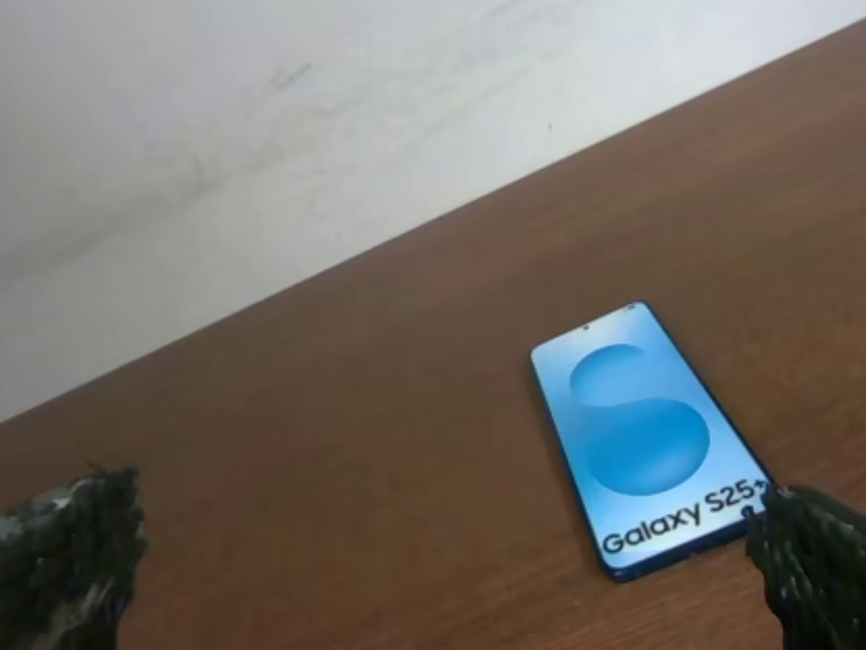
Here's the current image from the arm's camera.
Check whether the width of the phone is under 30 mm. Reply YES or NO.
NO
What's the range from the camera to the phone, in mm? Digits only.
293
